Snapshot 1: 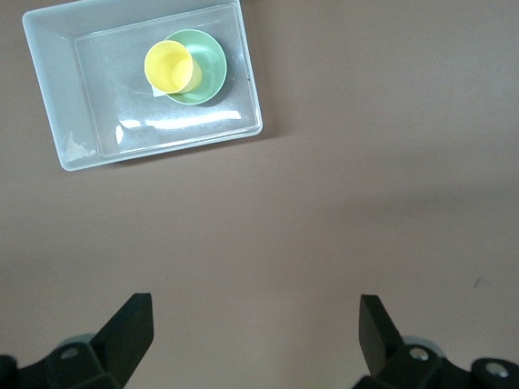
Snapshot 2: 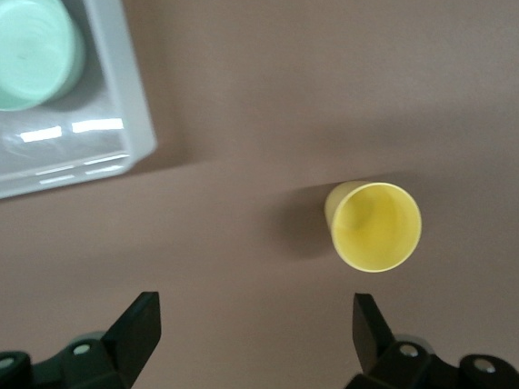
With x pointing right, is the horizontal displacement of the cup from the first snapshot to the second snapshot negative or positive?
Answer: Positive
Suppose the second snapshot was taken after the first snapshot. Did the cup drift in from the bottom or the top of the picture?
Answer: The top
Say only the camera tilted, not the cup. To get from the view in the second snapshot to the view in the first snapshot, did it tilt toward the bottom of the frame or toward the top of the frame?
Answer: Toward the bottom of the frame
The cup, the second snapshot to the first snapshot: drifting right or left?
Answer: Left
